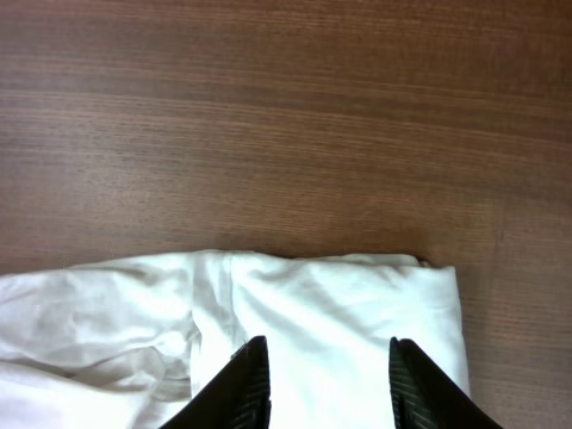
How much reach is still needed along the approach axis to get level with the white fabric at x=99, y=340? -> 0.143 metres
Is the white fabric on the gripper's right or left side? -> Left
